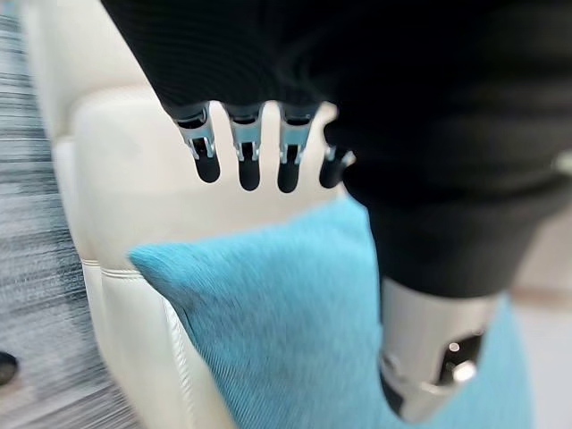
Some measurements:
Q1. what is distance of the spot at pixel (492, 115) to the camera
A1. 0.044 m

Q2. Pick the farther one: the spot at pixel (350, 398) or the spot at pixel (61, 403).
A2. the spot at pixel (61, 403)

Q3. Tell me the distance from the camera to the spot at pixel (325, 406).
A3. 0.172 m

